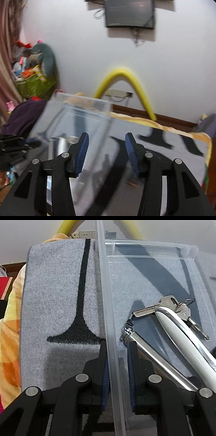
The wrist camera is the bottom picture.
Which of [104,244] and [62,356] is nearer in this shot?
[104,244]

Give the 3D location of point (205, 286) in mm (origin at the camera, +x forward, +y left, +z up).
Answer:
(203, -142, 57)

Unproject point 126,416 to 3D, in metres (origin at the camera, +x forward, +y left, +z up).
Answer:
(0.145, -0.017, -0.088)

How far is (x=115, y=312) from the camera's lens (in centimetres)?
18.3

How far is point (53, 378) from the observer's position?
155 mm

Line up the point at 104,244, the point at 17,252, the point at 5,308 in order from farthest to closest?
the point at 17,252, the point at 5,308, the point at 104,244

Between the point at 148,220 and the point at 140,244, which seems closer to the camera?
the point at 148,220

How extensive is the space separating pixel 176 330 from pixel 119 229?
137mm

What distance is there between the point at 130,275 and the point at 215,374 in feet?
0.506

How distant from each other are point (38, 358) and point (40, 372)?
0.050ft

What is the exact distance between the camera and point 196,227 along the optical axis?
167 mm

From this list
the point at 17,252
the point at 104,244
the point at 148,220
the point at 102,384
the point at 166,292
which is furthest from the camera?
the point at 17,252

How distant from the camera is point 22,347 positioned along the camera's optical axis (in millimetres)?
169

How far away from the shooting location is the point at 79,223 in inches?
33.58

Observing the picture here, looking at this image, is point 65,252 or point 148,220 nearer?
point 148,220

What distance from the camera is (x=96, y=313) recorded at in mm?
180

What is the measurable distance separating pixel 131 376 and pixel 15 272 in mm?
1415

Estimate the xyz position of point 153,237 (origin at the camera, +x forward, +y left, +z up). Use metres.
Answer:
(0.188, -0.059, 0.120)

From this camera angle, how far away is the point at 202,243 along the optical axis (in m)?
0.188

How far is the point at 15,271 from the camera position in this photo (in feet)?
3.804

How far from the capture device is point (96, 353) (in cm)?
16.6

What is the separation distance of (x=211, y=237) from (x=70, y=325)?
0.703ft

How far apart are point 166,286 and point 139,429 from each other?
174mm
